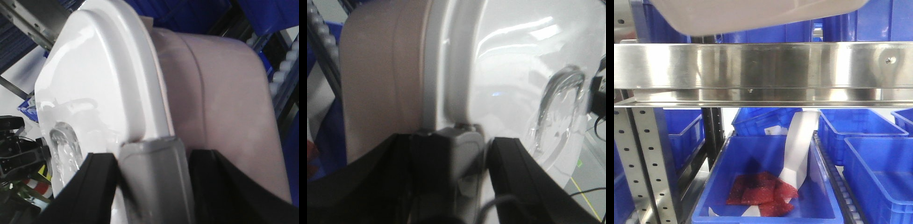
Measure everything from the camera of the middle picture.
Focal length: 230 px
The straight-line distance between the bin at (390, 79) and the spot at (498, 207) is 6.9 cm.
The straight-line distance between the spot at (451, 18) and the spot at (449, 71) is 2.2 cm.
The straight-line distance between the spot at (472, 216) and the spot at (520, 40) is 9.7 cm.
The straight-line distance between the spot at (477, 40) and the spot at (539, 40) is 5.5 cm.
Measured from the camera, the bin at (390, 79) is 10.6 cm away.
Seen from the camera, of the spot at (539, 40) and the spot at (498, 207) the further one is the spot at (539, 40).
